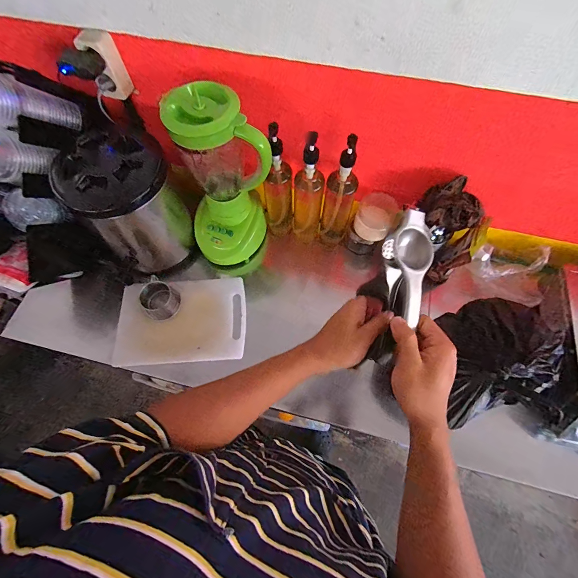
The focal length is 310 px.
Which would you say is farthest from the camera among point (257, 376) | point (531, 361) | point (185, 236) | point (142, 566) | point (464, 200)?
point (185, 236)

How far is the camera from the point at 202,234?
789 millimetres

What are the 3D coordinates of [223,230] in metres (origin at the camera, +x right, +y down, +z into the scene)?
(-0.163, -0.146, 0.766)

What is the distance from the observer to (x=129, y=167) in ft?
1.999

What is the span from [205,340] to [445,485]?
1.840 ft

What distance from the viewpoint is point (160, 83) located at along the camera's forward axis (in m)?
0.679

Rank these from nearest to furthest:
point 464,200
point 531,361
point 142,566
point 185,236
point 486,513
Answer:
point 142,566
point 531,361
point 464,200
point 185,236
point 486,513

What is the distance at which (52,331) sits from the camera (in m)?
0.804

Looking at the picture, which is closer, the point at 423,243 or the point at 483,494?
the point at 423,243

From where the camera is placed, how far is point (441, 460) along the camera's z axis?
1.123ft

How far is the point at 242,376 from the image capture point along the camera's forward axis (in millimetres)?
392

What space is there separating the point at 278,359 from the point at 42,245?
581 millimetres

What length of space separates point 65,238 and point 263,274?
1.634 ft

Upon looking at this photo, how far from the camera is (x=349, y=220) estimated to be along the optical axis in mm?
767

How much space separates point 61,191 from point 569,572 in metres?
2.050

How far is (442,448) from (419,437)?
0.024 meters

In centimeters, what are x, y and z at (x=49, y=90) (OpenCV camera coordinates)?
(-46.7, -38.7, 59.7)

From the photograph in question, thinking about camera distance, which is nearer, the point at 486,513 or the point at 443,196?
the point at 443,196

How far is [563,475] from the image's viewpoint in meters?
0.729

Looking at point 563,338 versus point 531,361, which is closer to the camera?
point 531,361

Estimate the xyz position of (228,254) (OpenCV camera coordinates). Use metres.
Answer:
(-0.156, -0.089, 0.791)

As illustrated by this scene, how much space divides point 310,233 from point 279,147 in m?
0.278

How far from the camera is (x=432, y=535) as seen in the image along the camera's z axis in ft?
1.103
